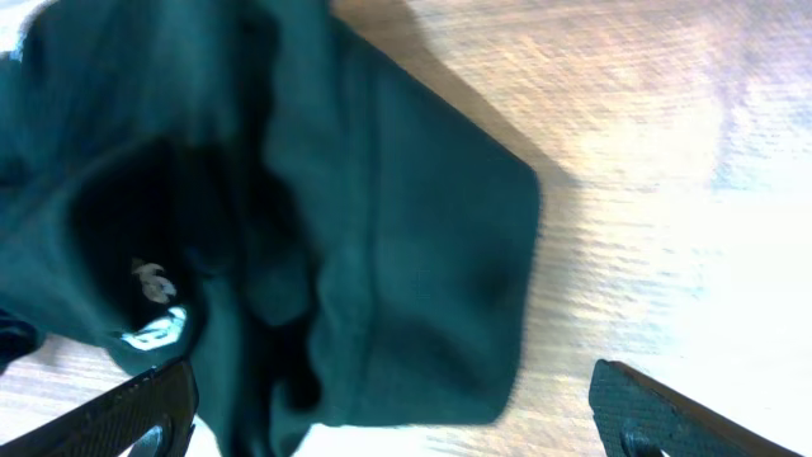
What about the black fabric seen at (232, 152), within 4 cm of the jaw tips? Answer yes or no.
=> No.
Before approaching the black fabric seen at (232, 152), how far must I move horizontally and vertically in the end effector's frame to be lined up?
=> 5.8 cm to the left, then 3.6 cm up.
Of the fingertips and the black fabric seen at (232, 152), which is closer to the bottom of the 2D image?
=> The fingertips.
